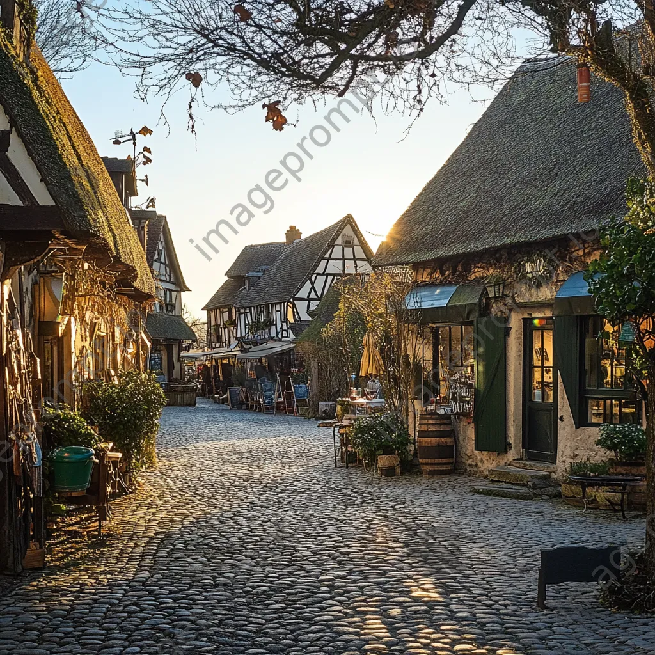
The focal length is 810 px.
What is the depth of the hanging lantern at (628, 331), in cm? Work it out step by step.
Opposite edges: (627, 321), (627, 344)
Real size ≈ 24.9 cm
Size in pixels = 344 - 321 = 23 px
Depth = focal length * real size / size in pixels = 810 * 24.9 / 23 = 876.9 cm
